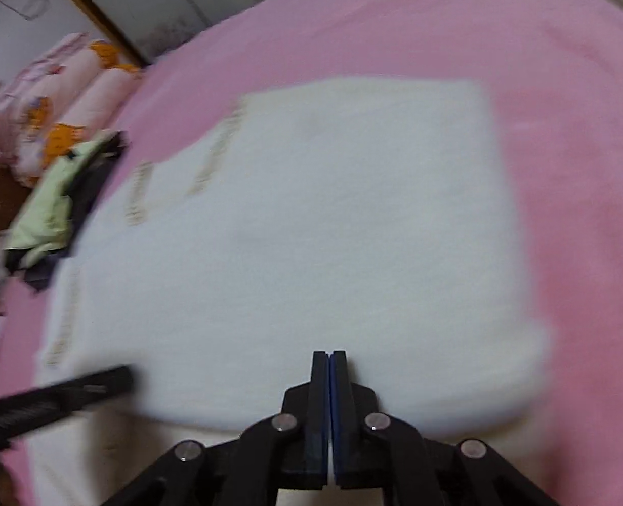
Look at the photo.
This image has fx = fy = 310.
Estimate the distance between the camera and the point at column 511, row 244. No need to be exact. Answer: Roughly 12 centimeters.
Is the point at column 397, row 266 further back in the scene than the point at column 412, row 462? Write 1 for yes and 0 for no. Answer: 1
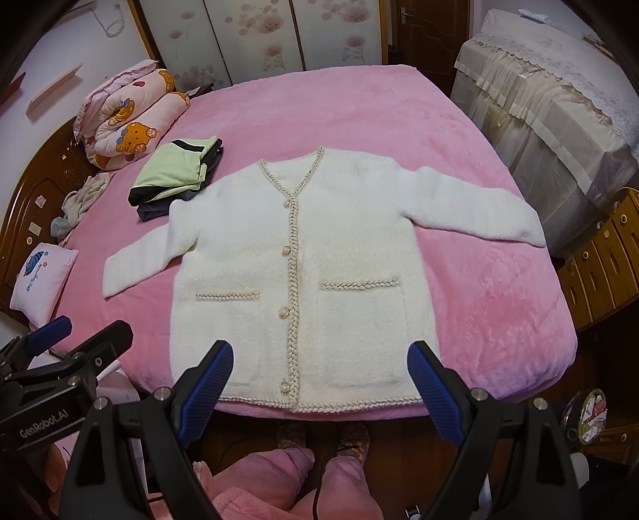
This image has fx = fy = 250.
Estimate the distance between the camera and the point at column 248, row 136. No need to be exact. Answer: Roughly 78 centimeters.
Is the point at column 365, row 79 further back in the scene than the point at column 185, row 213? Write 1 for yes and 0 for no. Answer: 1
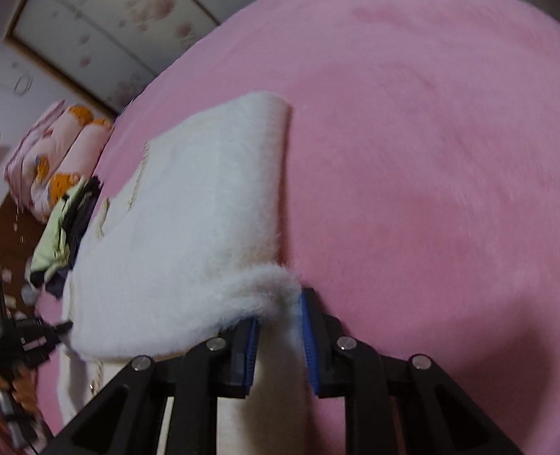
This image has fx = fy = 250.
Estimate the distance between the camera and the point at column 445, row 161. No need to be exact. Answer: Roughly 9 centimeters.
Is the point at column 376, row 186 further back in the scene than the point at column 223, row 108? Write 1 for yes and 0 for no. Answer: 0
